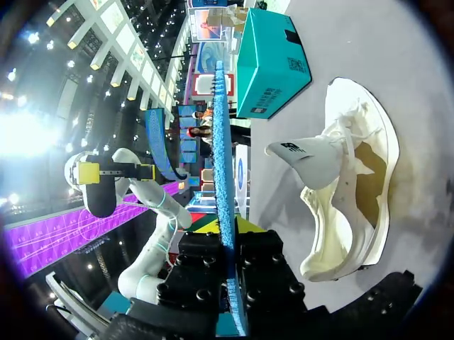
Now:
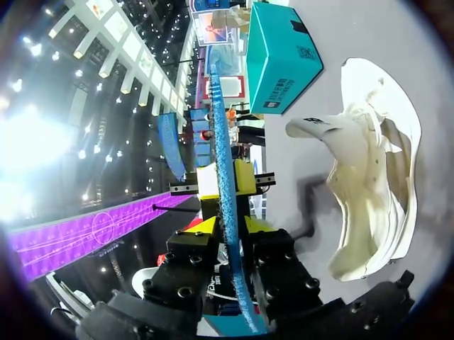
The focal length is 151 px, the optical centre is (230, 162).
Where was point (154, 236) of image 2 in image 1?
[139, 232]
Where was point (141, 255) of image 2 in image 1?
[126, 251]
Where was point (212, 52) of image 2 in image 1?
[204, 49]
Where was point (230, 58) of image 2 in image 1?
[222, 56]
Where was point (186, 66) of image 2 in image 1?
[178, 61]
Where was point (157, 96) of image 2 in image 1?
[146, 91]
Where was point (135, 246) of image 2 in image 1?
[120, 243]
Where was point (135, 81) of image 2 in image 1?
[125, 74]
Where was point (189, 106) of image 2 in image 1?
[177, 102]
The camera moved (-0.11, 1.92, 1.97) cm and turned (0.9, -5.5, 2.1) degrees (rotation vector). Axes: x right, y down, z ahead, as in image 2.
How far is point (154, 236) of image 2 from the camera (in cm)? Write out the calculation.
Match in image 1: (139, 232)
Lens distortion: too large to triangulate
Depth by eye ≈ 625.6 cm
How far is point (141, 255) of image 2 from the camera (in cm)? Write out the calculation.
Match in image 1: (126, 251)
Lens distortion: too large to triangulate
Depth by eye ≈ 524.1 cm
